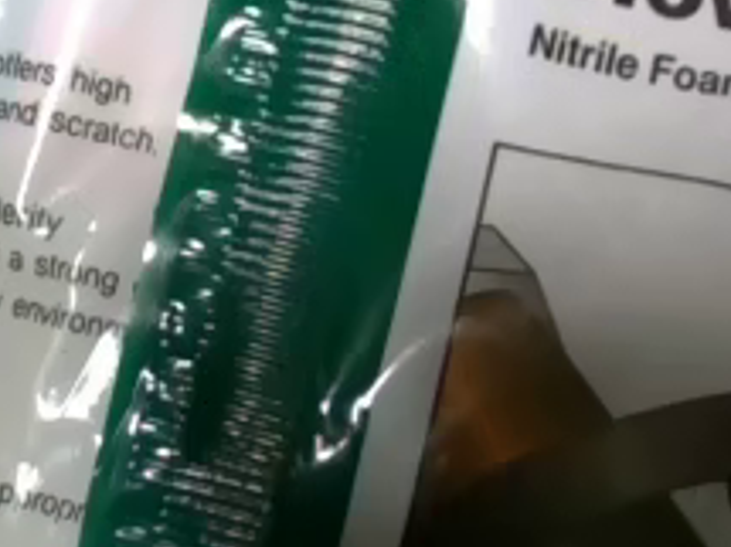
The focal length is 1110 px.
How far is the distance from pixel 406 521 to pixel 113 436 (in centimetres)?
2.1

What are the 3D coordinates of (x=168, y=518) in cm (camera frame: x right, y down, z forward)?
(-1.4, 1.7, 7.5)

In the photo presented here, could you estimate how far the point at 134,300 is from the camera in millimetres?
76

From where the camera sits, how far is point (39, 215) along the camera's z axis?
0.076 metres

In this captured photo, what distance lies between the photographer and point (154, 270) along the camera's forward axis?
0.250 ft

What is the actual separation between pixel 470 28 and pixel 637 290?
0.068 feet

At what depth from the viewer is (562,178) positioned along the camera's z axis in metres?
0.075

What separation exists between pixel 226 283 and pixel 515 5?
2.7 centimetres

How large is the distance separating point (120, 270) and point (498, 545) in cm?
3.2

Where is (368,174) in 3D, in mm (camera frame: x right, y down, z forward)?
(0, -6, 75)

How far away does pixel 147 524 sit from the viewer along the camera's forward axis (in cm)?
7.5

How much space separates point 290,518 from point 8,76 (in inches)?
1.42

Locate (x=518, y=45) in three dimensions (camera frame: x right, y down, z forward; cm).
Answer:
(1.0, -1.5, 7.5)

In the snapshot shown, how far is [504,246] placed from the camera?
2.97 inches

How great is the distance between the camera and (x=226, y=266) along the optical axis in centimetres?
7.6

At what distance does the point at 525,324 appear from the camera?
7.6 centimetres

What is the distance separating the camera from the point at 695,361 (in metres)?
0.076

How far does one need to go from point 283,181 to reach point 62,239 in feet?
0.052
